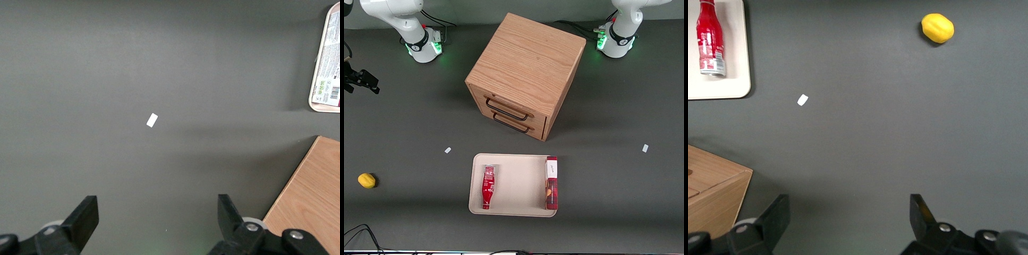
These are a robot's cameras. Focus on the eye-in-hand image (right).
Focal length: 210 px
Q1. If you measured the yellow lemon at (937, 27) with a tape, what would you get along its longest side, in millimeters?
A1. Around 84 mm, longest side.

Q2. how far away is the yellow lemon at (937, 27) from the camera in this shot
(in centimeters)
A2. The depth is 48.4 cm.

